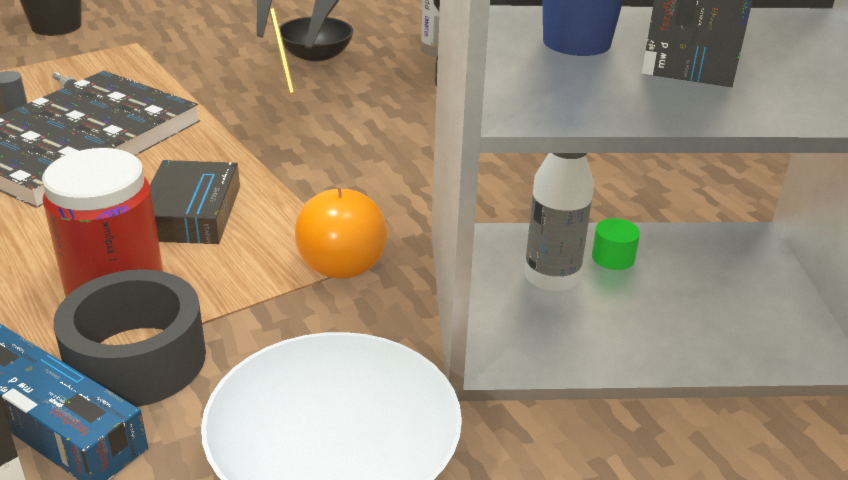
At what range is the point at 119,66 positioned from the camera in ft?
3.818

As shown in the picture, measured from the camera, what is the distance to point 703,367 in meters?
0.722

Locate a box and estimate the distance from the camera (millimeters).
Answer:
(193,200), 862 millimeters

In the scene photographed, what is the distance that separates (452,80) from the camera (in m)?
0.644

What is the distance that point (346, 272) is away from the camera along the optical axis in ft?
2.590

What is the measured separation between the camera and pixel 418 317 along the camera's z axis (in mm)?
780

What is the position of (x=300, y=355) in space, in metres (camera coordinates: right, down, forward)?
(-0.090, 0.084, 0.689)

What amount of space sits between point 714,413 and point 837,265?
0.587 feet

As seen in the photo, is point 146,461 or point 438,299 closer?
point 146,461

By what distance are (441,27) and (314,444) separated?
0.333 m

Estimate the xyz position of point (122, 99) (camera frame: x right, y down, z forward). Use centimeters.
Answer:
(-33.2, -15.5, 104.2)

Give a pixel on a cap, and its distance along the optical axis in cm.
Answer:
[615, 243], 80.8 cm

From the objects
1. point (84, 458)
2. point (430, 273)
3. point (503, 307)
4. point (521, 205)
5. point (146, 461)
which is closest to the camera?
point (84, 458)

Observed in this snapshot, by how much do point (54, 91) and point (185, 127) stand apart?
18.9 cm

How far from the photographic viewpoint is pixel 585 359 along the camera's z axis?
0.726m

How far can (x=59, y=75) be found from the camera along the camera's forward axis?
110.7 centimetres

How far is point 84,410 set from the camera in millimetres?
626

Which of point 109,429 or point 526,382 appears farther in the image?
point 526,382

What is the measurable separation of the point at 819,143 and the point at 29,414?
21.14 inches
